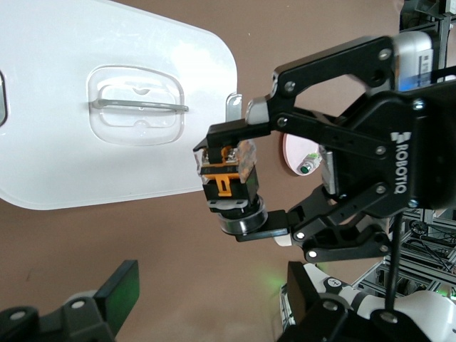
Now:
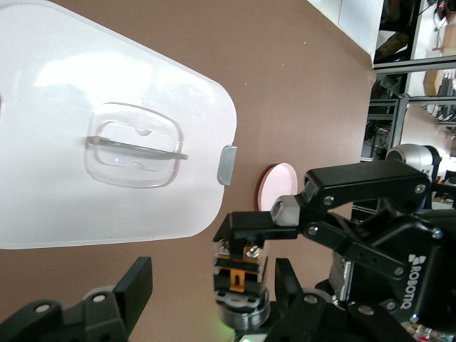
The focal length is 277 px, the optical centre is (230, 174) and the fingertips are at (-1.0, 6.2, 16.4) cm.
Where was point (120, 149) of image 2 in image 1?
[122, 110]
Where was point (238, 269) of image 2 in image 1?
[221, 173]
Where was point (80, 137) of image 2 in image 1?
[82, 103]
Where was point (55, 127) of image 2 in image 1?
[57, 96]
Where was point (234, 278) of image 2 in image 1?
[220, 185]
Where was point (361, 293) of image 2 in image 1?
[350, 183]
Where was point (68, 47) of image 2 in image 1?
[51, 17]
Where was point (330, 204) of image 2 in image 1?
[291, 89]
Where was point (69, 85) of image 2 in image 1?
[61, 54]
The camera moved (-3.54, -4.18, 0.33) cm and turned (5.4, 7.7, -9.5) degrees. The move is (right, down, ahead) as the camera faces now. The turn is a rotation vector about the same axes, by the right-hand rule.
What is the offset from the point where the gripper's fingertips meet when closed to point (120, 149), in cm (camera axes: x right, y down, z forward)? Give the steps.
In image 1: (122, 110)
Lens distortion: small
Without the rotation = (122, 110) rotated by (-5.4, -7.7, 9.5) degrees = (90, 113)
Shift in y = 113 - 149 = -36 px
Pixels from centre = 113 - 174 = -61 px
Depth = (focal length * move down - pixels from centre * move ahead) / shift = (277 * (-4.18) - (-61) * 0.33) / (-36) = (-1157.86 - (-20.13)) / (-36) = -1137.73 / (-36) = 31.6 cm
Right of the camera = (x - centre x) * depth / focal length = (120 - 230) * 31.6 / 277 = -12.5 cm
Down from the camera = (y - centre y) * depth / focal length = (149 - 174) * 31.6 / 277 = -2.9 cm
Offset = (right, down, depth) - fingertips = (-12.5, -2.9, 31.6) - (-1.0, 6.2, 16.4) = (-11.5, -9.1, 15.2) cm
Between the fingers? no
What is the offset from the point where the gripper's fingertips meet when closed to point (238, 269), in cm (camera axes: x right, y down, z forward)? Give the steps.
In image 1: (221, 173)
Lens distortion: small
Without the rotation = (221, 173) rotated by (-5.4, -7.7, 9.5) degrees = (181, 195)
Shift in y = 195 - 269 = -74 px
Pixels from centre = 195 - 174 = 21 px
Depth = (focal length * move down - pixels from centre * move ahead) / shift = (277 * (-4.18) - 21 * 0.33) / (-74) = (-1157.86 - 6.93) / (-74) = -1164.79 / (-74) = 15.7 cm
Right of the camera = (x - centre x) * depth / focal length = (238 - 230) * 15.7 / 277 = 0.5 cm
Down from the camera = (y - centre y) * depth / focal length = (269 - 174) * 15.7 / 277 = 5.4 cm
Offset = (right, down, depth) - fingertips = (0.5, 5.4, 15.7) - (-1.0, 6.2, 16.4) = (1.5, -0.8, -0.7) cm
Between the fingers? yes
